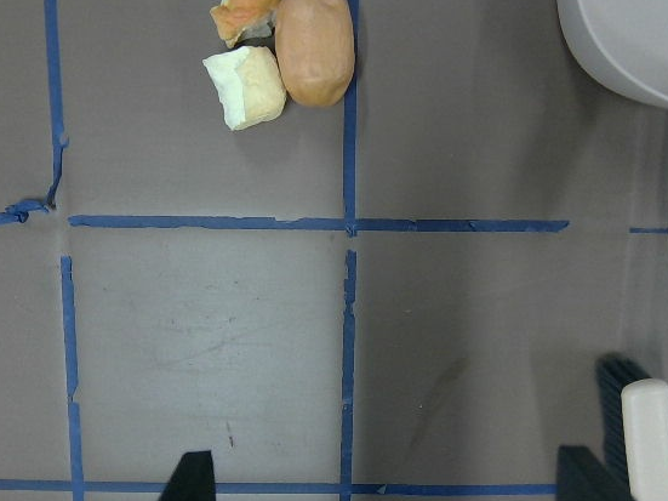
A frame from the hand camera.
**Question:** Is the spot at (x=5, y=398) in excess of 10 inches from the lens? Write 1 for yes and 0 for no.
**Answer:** 1

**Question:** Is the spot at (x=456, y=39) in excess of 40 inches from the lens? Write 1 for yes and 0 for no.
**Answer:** 0

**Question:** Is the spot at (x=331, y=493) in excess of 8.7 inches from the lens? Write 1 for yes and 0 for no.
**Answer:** 1

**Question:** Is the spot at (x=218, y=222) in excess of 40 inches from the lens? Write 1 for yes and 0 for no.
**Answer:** 0

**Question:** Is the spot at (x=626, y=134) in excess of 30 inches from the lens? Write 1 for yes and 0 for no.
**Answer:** 0

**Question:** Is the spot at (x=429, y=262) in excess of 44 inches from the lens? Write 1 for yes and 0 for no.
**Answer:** 0

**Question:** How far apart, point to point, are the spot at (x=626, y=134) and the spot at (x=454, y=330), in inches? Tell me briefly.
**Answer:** 8.4 inches

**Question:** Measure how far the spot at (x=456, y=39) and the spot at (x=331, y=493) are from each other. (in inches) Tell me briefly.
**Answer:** Around 15.8 inches.

